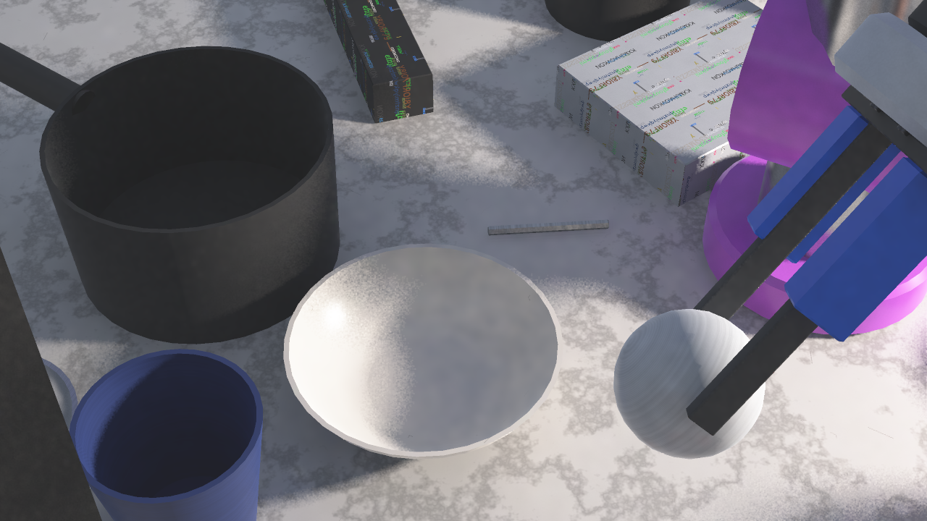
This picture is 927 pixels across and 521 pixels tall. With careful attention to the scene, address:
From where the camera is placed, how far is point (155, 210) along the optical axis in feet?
2.687

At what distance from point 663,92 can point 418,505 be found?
1.139 ft

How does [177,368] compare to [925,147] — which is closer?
[925,147]

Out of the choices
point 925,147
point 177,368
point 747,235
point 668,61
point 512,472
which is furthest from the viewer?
point 668,61

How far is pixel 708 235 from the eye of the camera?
779 mm

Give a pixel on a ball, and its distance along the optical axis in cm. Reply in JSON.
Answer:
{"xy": [676, 380], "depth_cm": 43.6}

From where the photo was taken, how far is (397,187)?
841 mm

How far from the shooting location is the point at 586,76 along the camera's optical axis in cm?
86.5

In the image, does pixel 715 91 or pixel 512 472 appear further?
pixel 715 91

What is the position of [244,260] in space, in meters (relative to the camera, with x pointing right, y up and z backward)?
(-0.123, 0.000, -0.704)

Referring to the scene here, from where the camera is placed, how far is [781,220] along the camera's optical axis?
468 mm

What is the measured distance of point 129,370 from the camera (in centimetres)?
61.7

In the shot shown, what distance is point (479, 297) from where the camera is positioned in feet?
2.442

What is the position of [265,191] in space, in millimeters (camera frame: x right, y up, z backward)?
(-132, 46, -832)

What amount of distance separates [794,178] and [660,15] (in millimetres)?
504

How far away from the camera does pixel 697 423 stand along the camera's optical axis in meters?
0.428

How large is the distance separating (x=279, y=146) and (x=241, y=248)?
153 millimetres

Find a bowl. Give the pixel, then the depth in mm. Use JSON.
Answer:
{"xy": [423, 350], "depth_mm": 735}

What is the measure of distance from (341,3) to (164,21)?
5.85 inches
